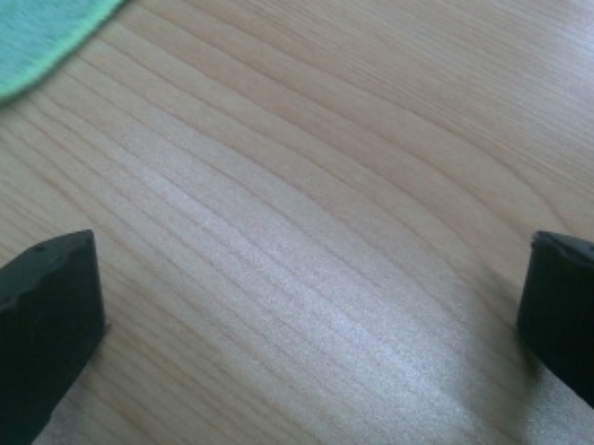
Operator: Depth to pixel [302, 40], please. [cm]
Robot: It's about 13.7 cm away.
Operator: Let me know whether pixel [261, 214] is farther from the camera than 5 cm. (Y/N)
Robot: Y
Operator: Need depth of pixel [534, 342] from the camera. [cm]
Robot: It's roughly 8.7 cm from the lens.
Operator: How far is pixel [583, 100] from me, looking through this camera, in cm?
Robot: Maybe 13.1 cm.
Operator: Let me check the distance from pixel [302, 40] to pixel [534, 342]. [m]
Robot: ~0.106 m
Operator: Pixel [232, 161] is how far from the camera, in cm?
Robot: 11.5 cm or so.
